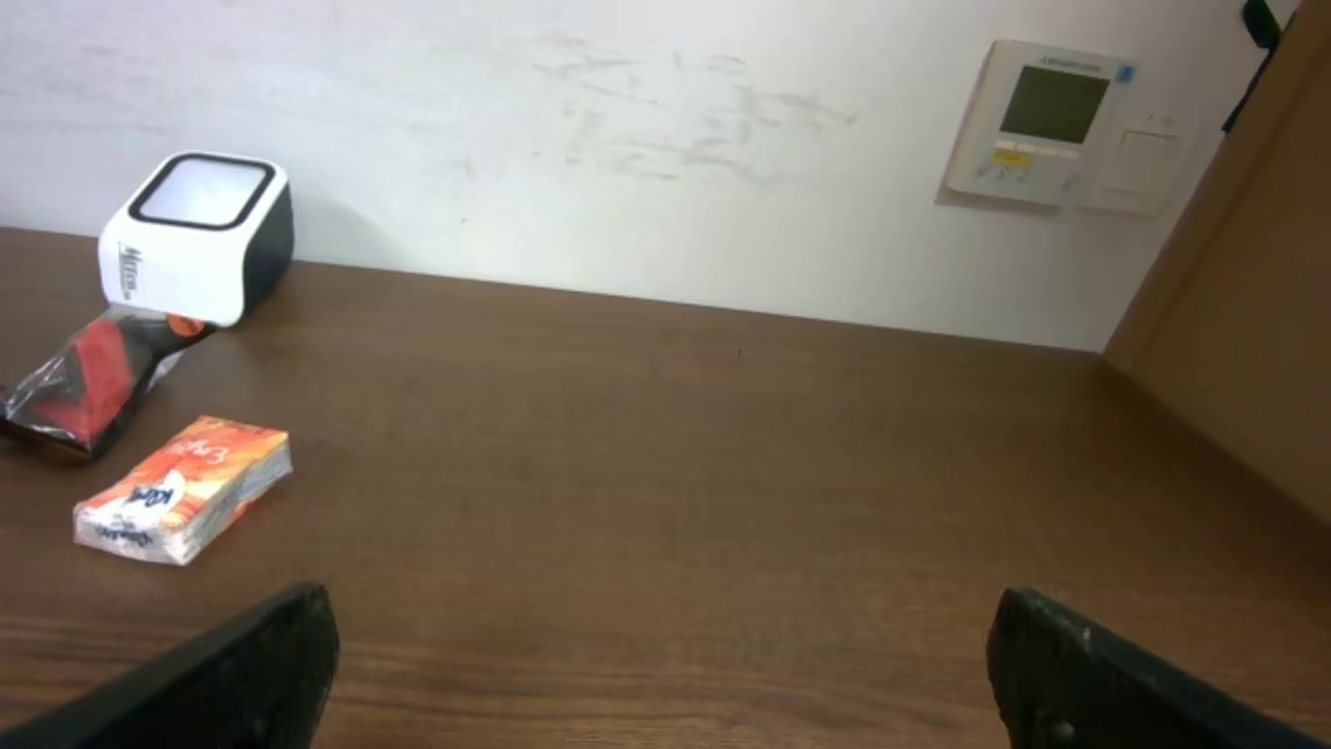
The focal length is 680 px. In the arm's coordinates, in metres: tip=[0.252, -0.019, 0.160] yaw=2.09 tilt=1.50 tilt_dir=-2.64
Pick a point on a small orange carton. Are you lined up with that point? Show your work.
Small orange carton: pixel (169, 508)
Where the gripper would land if lowered straight down: below the image
Error right in the image ≈ -0.190 m
Error up in the image ≈ 0.155 m
Image right, in the arm's axes = (cos(yaw), sin(yaw)) = (cos(2.09), sin(2.09)) = (-0.496, 0.868)
Image up, in the arm's axes = (-sin(yaw), cos(yaw)) = (-0.868, -0.496)
Move = error right * image right + error up * image up = -0.190 * (-0.496, 0.868) + 0.155 * (-0.868, -0.496) = (-0.040, -0.242) m
Goal = tip + move = (0.252, -0.019) + (-0.040, -0.242) = (0.212, -0.261) m
Length of the move = sqrt((-0.040)^2 + (-0.242)^2) = 0.245 m
Lined up (within 0.02 m)? 0.245 >= 0.02, so no
